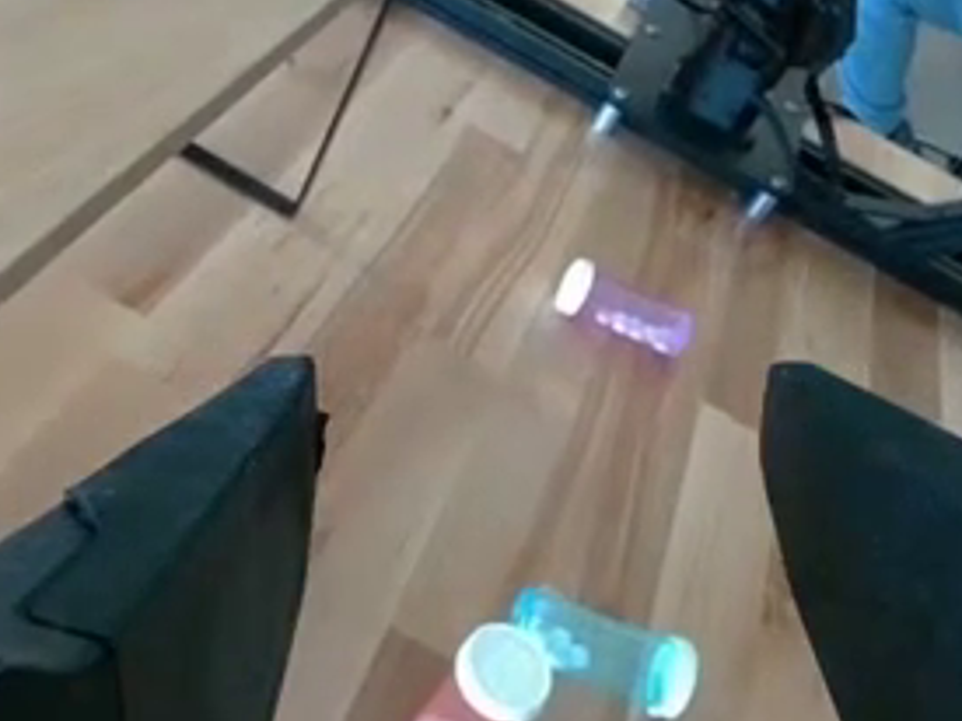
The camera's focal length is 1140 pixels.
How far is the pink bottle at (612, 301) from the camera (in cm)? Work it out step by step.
Actual size: about 6.7 cm
Endpoints: (560, 281), (690, 333)
Size in the image = sqrt((690 - 560)^2 + (333 - 281)^2) = 140 px
Depth = focal length * actual size / size in the image = 1140 * 6.7 / 140 = 54.6 cm
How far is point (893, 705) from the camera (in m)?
0.083
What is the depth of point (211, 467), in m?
0.080
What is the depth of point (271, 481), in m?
0.085
